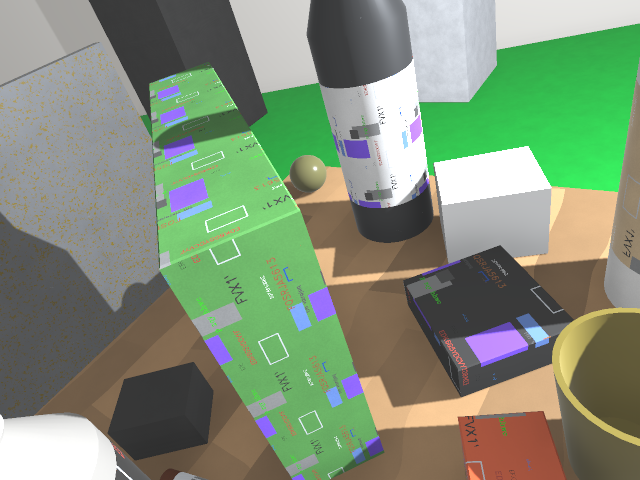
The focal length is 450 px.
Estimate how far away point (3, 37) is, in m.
3.245
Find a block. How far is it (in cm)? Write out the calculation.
Position in the image: (162, 412)
Edges: (151, 372), (169, 451)
Size in the image = √((169 − 151)² + (451 − 372)²) = 81 px
Actual size ≈ 5.4 cm
Distance = focal length × actual size / size in the image = 450 × 5.4 / 81 = 30.0 cm
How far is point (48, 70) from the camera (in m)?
0.629
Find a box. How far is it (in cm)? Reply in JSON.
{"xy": [253, 279], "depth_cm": 17.4}
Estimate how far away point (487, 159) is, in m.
0.372
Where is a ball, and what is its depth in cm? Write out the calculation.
Position in the image: (308, 173)
Edges: (291, 165), (323, 181)
Size in the image = √((323 − 291)² + (181 − 165)²) = 36 px
Actual size ≈ 4.0 cm
Distance = focal length × actual size / size in the image = 450 × 4.0 / 36 = 50.0 cm
